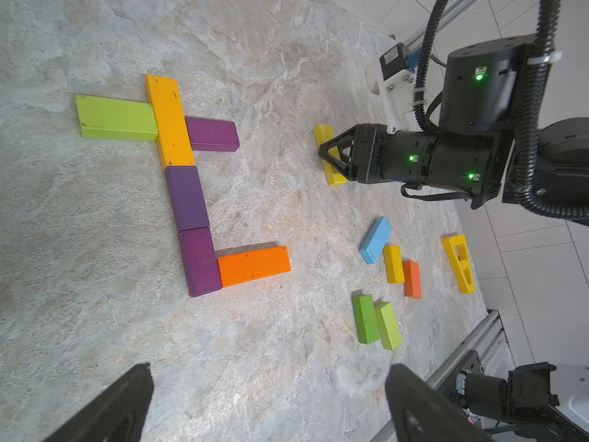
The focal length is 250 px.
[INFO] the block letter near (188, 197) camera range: 22.7cm.
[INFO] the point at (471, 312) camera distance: 58.9cm.
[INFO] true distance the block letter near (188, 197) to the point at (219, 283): 8.2cm.
